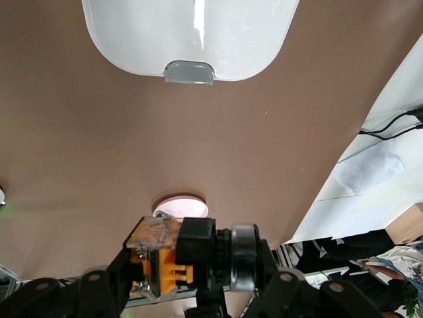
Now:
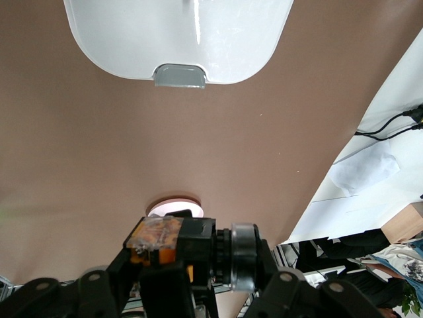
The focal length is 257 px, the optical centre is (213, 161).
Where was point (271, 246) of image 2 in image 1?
[273, 245]
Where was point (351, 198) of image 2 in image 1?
[355, 197]
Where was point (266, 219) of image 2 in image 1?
[270, 218]
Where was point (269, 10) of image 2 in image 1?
[277, 9]
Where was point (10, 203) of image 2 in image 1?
[20, 198]
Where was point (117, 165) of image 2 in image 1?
[125, 161]
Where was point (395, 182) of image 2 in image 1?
[399, 182]
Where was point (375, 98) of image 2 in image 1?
[380, 97]
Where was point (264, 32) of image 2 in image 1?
[271, 30]
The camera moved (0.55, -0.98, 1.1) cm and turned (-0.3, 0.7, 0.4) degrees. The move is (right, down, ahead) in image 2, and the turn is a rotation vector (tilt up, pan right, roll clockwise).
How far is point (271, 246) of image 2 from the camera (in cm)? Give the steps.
In image 1: (273, 245)
Lens distortion: small
Corrected for the turn = (273, 245) rotated by (0.3, -0.7, -0.4) degrees = (270, 243)
Shift in y = 243 - 246 = -3 px, too small to triangulate
Depth: about 124.3 cm
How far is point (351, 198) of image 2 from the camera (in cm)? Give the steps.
In image 1: (355, 197)
Lens distortion: small
Corrected for the turn = (355, 197) rotated by (0.3, -0.7, -0.4) degrees = (351, 194)
Shift in y = 194 - 198 = -4 px, too small to triangulate
Depth: about 103.3 cm
